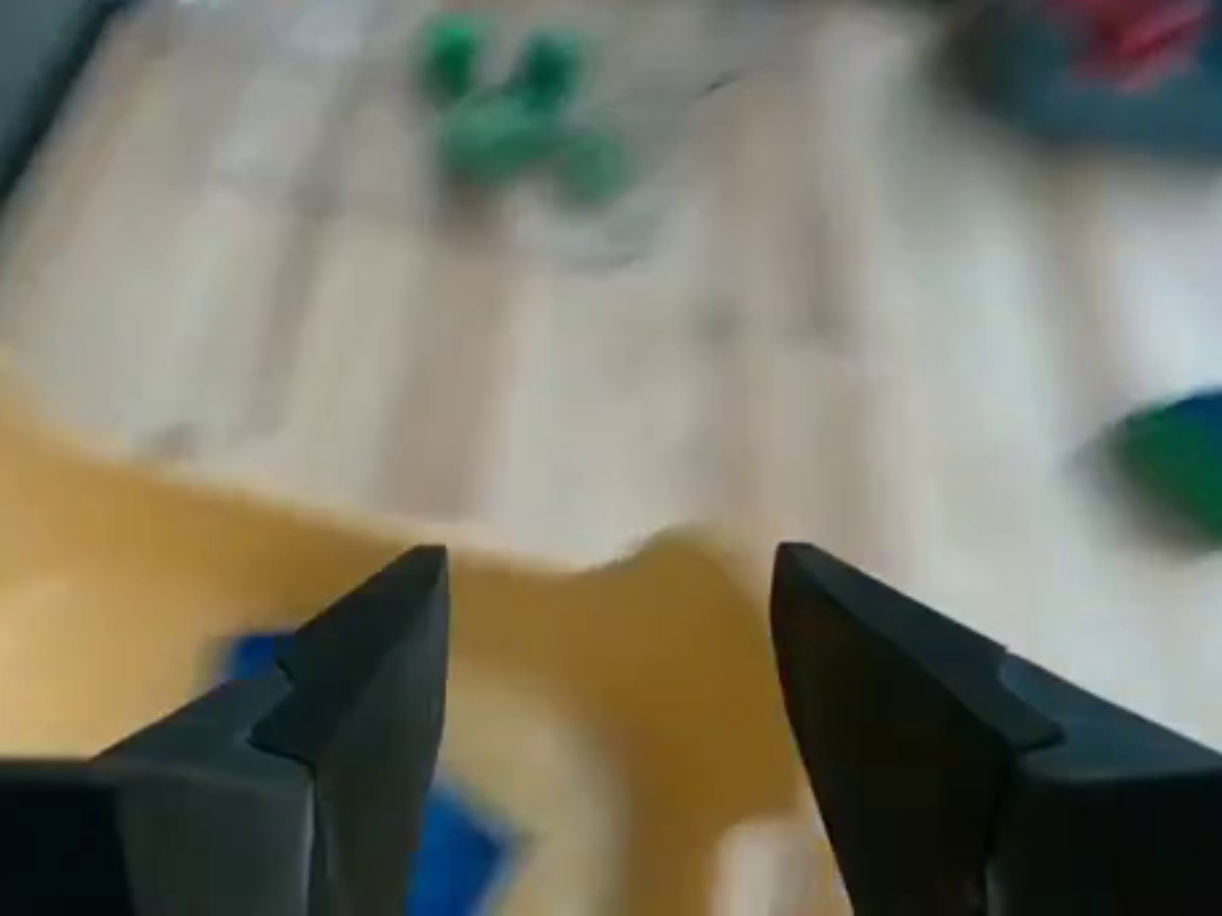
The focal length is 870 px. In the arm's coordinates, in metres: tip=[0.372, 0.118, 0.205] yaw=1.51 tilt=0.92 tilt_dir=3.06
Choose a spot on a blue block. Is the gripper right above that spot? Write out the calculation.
Blue block: pixel (465, 844)
Going straight down, the gripper lands at: (536, 829)
Offset right in the picture ≈ -0.023 m
Offset up in the picture ≈ -0.007 m
Picture right, in the arm's axes = (cos(yaw), sin(yaw)) = (cos(1.51), sin(1.51)) = (0.061, 0.998)
Picture up, in the arm's axes = (-sin(yaw), cos(yaw)) = (-0.998, 0.061)
Move = offset right * picture right + offset up * picture up = -0.023 * (0.061, 0.998) + (-0.007) * (-0.998, 0.061) = (0.006, -0.023) m
Target = tip + move = (0.372, 0.118) + (0.006, -0.023) = (0.378, 0.095) m
Length of the move = sqrt(0.006^2 + (-0.023)^2) = 0.024 m
Lined up (within 0.02 m)? 0.024 >= 0.02, so no
